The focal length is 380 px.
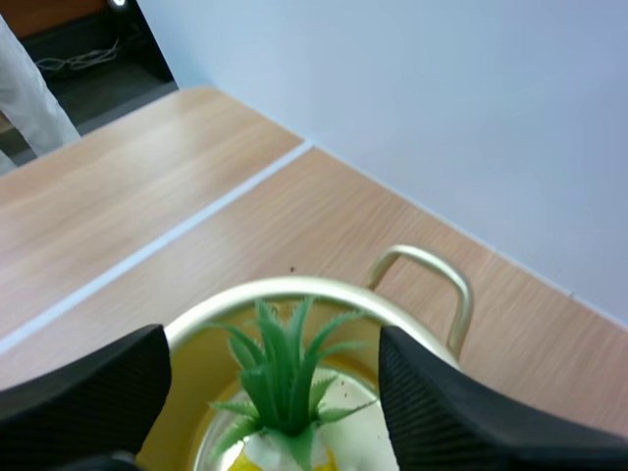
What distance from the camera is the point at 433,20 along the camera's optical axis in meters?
0.210

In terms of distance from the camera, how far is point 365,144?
1.077 feet

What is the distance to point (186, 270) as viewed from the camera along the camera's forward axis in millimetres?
300

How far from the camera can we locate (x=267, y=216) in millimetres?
330

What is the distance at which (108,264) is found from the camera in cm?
31.0

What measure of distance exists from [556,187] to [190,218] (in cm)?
27.7

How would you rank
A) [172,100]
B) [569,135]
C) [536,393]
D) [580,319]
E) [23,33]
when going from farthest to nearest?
[23,33] > [172,100] > [580,319] > [536,393] > [569,135]

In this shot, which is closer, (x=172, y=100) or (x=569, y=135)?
(x=569, y=135)

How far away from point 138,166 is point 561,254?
1.251 ft

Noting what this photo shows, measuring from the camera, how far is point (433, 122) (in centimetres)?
25.6

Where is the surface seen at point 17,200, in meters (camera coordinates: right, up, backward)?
(-0.294, 0.038, -0.370)

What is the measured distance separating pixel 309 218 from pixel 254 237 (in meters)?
0.049

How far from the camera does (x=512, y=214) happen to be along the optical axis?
0.827 ft

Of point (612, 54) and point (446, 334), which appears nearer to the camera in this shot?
point (612, 54)

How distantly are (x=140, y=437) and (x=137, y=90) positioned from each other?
2.220 meters

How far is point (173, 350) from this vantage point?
0.182 m

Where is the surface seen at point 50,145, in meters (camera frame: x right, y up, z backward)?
(-0.812, 0.286, -1.149)

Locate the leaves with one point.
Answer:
[282, 378]
